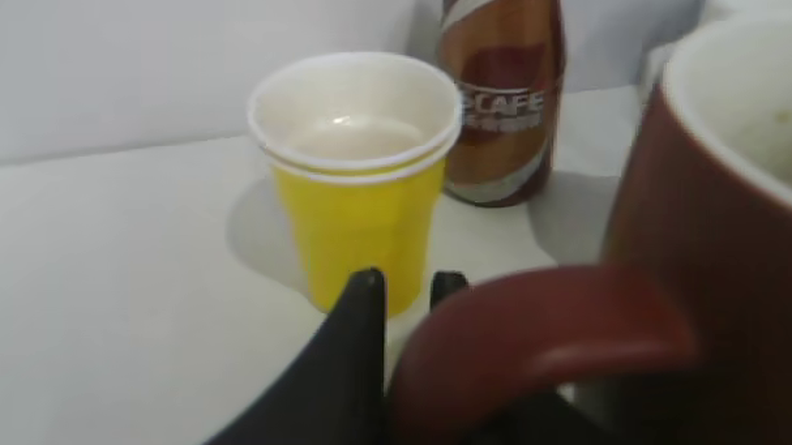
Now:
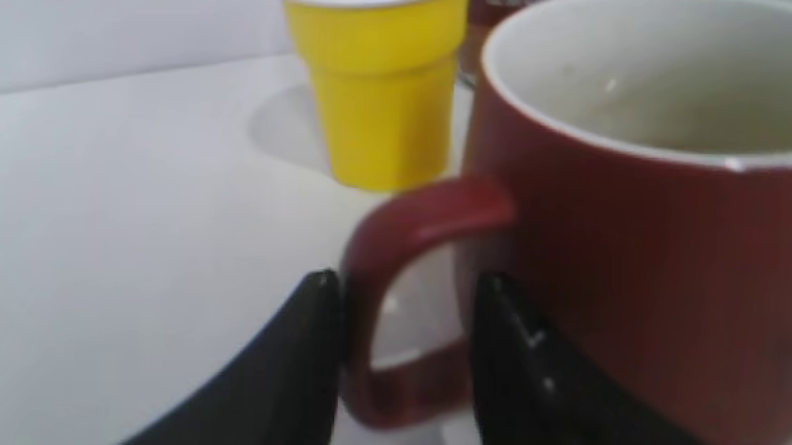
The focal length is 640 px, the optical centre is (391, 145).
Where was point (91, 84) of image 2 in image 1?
[67, 165]
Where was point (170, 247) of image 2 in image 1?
[151, 381]
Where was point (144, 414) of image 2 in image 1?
out of view
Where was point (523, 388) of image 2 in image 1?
on the gripper
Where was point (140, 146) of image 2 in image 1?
[118, 250]
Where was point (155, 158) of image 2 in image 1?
[134, 266]
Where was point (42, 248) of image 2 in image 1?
[25, 378]
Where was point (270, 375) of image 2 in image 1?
on the gripper
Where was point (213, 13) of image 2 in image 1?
[191, 98]
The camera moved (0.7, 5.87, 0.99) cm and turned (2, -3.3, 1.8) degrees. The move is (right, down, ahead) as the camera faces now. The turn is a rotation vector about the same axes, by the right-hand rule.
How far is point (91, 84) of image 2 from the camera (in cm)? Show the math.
Same point in image 1: (67, 165)
Lens distortion: small
Corrected for the turn = (67, 165) rotated by (-2, 3.3, -1.8) degrees = (113, 196)
Parallax in y = 196 - 84 = 112 px
Pixels from centre = 196 - 145 = 51 px
Depth = (focal length * move down - pixels from centre * move ahead) / parallax = (640 * 5.87 - 51 * 0.99) / 112 = (3756.8 - 50.49) / 112 = 3706.31 / 112 = 33.1 cm
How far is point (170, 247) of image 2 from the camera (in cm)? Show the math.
Same point in image 1: (151, 381)
Lens distortion: small
Corrected for the turn = (151, 381) rotated by (-2, 3.3, -1.8) degrees = (197, 409)
Parallax in y = 409 - 247 = 162 px
Pixels from centre = 409 - 145 = 264 px
Depth = (focal length * move down - pixels from centre * move ahead) / parallax = (640 * 5.87 - 264 * 0.99) / 162 = (3756.8 - 261.36) / 162 = 3495.44 / 162 = 21.6 cm
